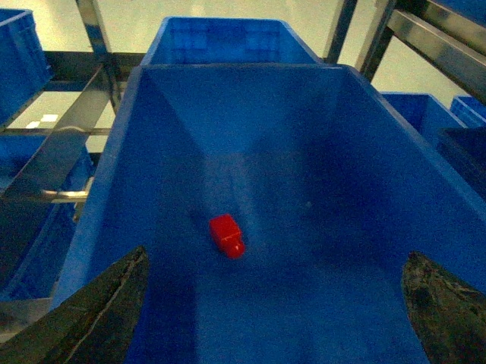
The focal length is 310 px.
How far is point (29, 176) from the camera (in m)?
0.48
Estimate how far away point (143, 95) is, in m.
0.44
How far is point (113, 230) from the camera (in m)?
0.27
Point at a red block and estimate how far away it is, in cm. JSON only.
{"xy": [226, 234], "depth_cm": 40.2}
